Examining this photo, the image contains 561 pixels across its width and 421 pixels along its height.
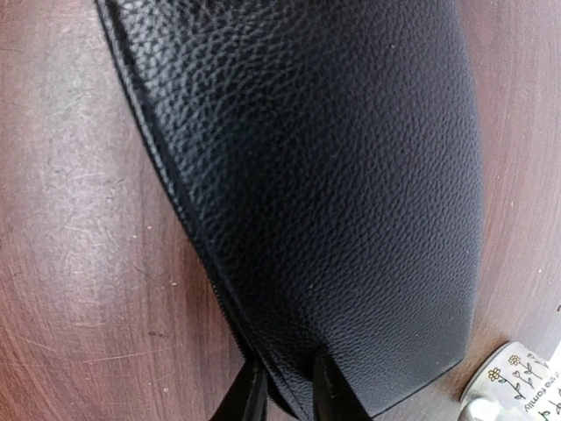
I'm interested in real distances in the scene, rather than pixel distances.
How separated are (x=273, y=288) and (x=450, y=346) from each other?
0.114m

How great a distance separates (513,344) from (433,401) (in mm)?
92

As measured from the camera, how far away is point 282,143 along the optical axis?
2.62 inches

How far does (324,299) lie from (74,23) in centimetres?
11.5

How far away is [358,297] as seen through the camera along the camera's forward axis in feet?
0.286

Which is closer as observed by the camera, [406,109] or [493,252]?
[406,109]

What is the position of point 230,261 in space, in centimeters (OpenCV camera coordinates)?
(-1.3, 1.2, 6.9)

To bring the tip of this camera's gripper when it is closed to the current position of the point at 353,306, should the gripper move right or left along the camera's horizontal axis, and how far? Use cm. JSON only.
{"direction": "right", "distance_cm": 2.0}

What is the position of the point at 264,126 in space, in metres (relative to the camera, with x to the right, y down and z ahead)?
(-0.005, -0.018, 0.064)

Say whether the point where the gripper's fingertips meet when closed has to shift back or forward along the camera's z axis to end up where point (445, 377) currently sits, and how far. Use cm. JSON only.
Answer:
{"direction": "forward", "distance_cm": 8.7}

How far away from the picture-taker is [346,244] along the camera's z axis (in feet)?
0.263

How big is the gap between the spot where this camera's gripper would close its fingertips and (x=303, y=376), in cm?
0.7

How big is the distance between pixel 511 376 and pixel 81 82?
1.044ft

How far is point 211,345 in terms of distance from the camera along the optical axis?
10.8 cm

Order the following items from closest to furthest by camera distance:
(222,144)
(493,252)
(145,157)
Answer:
(222,144), (145,157), (493,252)

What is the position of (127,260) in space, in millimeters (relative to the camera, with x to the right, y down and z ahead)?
(-53, 17, 89)

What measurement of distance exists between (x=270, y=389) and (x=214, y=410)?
0.184 feet

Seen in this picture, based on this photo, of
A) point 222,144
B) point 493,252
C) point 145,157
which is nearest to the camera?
point 222,144

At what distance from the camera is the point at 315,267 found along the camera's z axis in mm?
78

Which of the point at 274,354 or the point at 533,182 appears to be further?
the point at 533,182

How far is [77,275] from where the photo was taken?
0.278 ft

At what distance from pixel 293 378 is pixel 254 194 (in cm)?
6.2

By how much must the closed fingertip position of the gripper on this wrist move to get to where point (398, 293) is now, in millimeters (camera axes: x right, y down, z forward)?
(37, -25, 3)

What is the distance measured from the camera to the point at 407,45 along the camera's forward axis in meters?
0.075

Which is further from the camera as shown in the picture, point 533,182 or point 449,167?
point 533,182

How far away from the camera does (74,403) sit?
0.312 feet

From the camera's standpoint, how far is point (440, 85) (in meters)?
0.083
